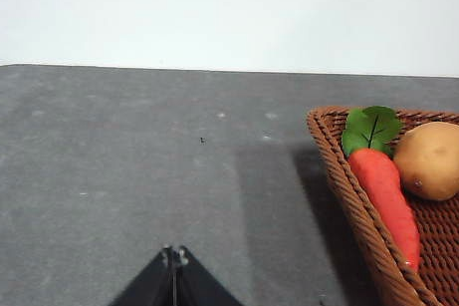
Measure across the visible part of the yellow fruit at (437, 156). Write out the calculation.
Physical size ≈ 6.8 cm
Edges: (437, 122), (437, 199)
Size in the image = 199 - 122 = 77 px
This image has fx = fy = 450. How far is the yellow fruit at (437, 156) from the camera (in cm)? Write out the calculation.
Distance = focal length × physical size / size in the image = 450 × 6.8 / 77 = 39.7 cm
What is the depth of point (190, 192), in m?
0.417
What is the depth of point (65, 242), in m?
0.348
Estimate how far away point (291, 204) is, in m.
0.405
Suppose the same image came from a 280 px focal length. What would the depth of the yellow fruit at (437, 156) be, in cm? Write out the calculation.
Distance = focal length × physical size / size in the image = 280 × 6.8 / 77 = 24.7 cm
